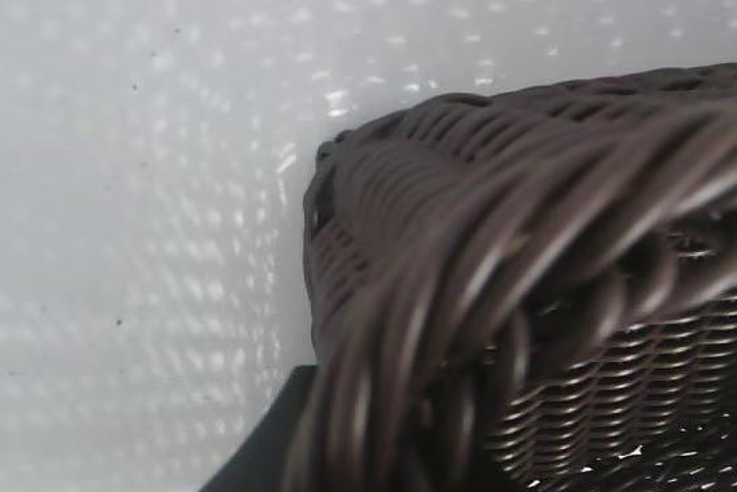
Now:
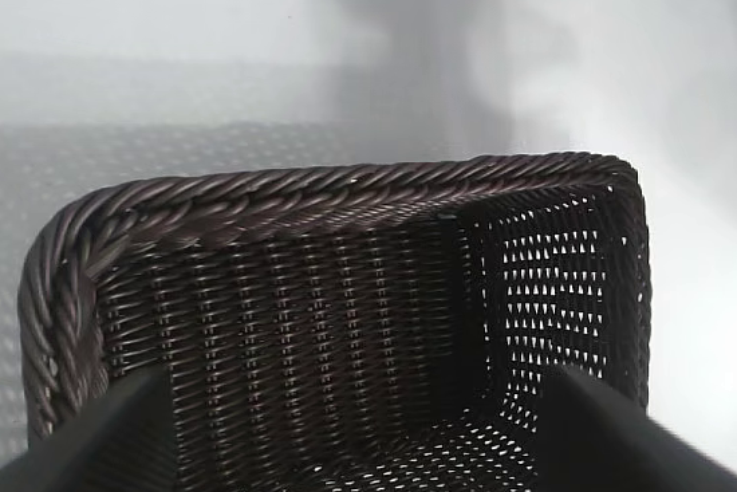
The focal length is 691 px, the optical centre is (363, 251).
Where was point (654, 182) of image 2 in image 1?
out of view
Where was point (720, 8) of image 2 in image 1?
out of view
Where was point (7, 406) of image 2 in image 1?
[191, 376]
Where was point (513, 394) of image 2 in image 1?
out of view
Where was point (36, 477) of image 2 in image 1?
on the gripper
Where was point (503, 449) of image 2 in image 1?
out of view
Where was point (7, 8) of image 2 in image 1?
out of view
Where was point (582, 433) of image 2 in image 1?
on the gripper
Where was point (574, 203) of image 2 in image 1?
out of view
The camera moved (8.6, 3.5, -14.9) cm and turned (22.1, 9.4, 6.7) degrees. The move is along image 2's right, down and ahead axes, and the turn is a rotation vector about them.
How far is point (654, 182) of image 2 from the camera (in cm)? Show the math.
In image 1: out of view, so can't triangulate
Estimated depth ~ 50.9 cm
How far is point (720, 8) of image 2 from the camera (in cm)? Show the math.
In image 1: out of view, so can't triangulate
Estimated depth ~ 54.0 cm
